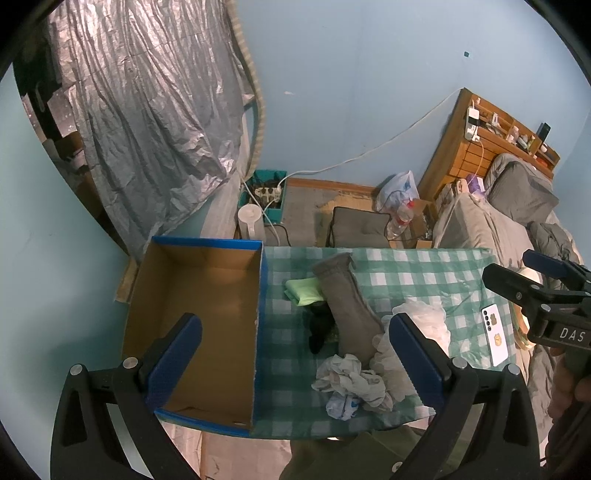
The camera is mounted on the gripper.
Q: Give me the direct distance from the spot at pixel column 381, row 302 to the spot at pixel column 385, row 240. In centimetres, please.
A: About 70.6 cm apart.
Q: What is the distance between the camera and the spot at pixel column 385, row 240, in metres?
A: Approximately 1.066 m.
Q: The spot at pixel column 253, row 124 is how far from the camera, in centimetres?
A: Approximately 115.4 cm.
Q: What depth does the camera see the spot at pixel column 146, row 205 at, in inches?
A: The depth is 16.7 in.
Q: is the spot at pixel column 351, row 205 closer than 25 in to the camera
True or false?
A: False.
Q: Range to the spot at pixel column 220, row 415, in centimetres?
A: Roughly 29.9 cm.
